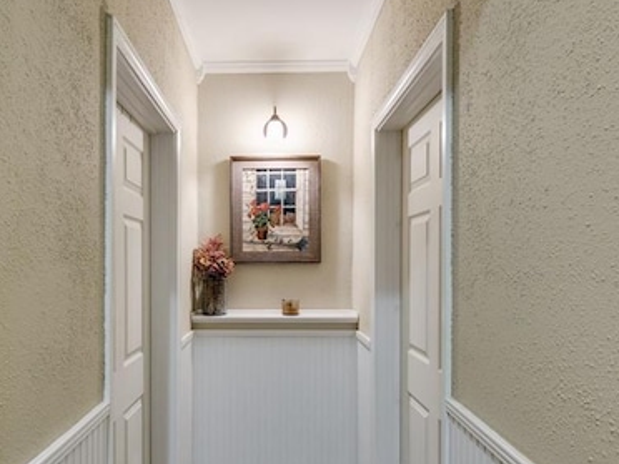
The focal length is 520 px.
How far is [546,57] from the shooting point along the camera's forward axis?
0.97 metres

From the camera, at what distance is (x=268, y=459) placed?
2.80 metres

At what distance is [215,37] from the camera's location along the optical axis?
2.69 metres

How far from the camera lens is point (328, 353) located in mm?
2848

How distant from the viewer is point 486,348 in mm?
1207

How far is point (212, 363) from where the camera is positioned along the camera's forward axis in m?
2.80

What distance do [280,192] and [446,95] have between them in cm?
166

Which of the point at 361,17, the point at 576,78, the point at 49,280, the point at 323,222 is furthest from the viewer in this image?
the point at 323,222

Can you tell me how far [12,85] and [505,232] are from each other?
989 millimetres

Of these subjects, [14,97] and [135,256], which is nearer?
[14,97]

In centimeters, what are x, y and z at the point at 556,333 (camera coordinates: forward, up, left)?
(92, -17, -41)

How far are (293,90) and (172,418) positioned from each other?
191 cm

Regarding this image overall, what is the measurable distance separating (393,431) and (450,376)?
1091 millimetres

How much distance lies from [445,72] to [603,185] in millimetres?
763

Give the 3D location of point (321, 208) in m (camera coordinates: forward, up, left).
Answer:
(3.08, 0.13, -0.06)

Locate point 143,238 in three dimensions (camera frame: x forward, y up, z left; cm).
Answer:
(225, -3, 73)

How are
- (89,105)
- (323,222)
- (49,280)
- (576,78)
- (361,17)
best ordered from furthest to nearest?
(323,222), (361,17), (89,105), (49,280), (576,78)

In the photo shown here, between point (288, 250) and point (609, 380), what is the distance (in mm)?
2314

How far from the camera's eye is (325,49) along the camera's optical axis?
2.90 metres

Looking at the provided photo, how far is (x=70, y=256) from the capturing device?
3.77ft

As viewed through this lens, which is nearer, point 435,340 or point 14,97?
point 14,97

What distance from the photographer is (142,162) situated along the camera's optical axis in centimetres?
224

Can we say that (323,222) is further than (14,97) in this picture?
Yes
